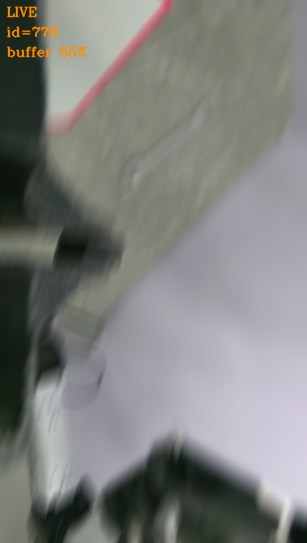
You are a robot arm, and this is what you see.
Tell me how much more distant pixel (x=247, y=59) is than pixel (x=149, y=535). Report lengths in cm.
39.9

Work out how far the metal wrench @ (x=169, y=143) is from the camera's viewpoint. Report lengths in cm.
60.5

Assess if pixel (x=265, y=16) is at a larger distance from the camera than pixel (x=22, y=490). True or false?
false

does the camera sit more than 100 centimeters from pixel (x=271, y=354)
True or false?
false

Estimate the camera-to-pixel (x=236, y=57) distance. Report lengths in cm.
58.5

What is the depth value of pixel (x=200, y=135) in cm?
65.1

